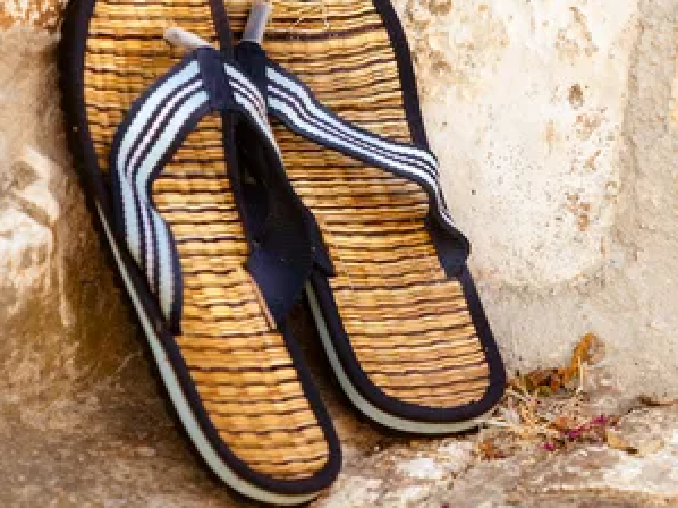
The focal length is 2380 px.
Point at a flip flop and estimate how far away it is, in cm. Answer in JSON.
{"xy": [191, 214], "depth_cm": 110.5}
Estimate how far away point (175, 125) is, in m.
1.10
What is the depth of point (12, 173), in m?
1.08
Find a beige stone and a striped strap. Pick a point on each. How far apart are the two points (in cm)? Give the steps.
Beige stone: at (522, 85), depth ≈ 121.6 cm
Striped strap: at (157, 150), depth ≈ 108.6 cm
Gap across the image ≈ 17.1 cm
Depth gap = 121.6 - 108.6 = 13.0 cm
Straight-line distance = √(gap across the image² + depth gap²) = √(17.1² + 13.0²) = 21.5 cm
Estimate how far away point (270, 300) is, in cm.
110.5
